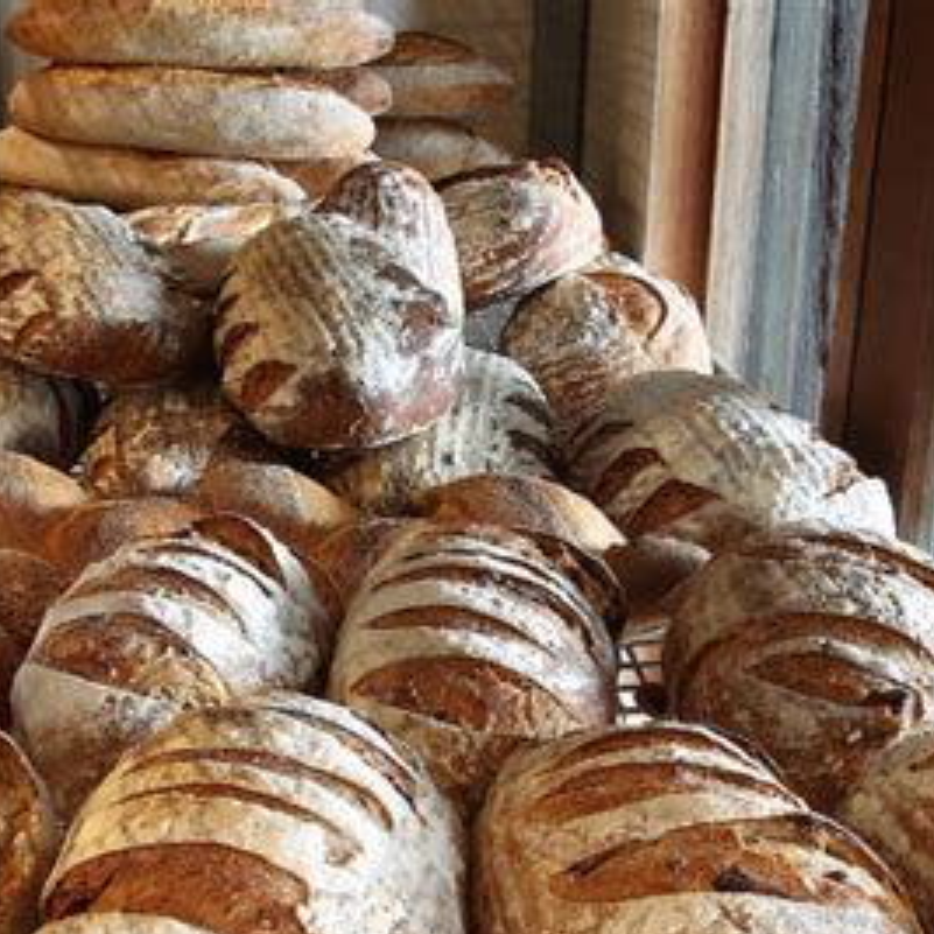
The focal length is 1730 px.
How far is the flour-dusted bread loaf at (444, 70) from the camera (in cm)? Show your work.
Edge pixels: (378, 73), (512, 76)
Physical size ≈ 23.8 cm
Size in pixels = sqrt((512 - 378)^2 + (76 - 73)^2) = 134 px
Depth = focal length * physical size / size in pixels = 1730 * 23.8 / 134 = 307.3 cm
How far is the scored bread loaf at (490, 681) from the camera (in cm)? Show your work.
Edge pixels: (330, 664), (618, 663)
Physical size ≈ 17.2 cm
Size in pixels = sqrt((618 - 330)^2 + (664 - 663)^2) = 288 px
Depth = focal length * physical size / size in pixels = 1730 * 17.2 / 288 = 103.3 cm
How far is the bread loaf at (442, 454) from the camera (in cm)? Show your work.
Edge pixels: (324, 467), (549, 411)
Physical size ≈ 22.1 cm
Size in pixels = sqrt((549 - 324)^2 + (467 - 411)^2) = 232 px
Depth = focal length * physical size / size in pixels = 1730 * 22.1 / 232 = 164.8 cm
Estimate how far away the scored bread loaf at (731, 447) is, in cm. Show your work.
Edge pixels: (563, 449), (891, 498)
Physical size ≈ 28.9 cm
Size in pixels = sqrt((891 - 563)^2 + (498 - 449)^2) = 332 px
Depth = focal length * physical size / size in pixels = 1730 * 28.9 / 332 = 150.6 cm
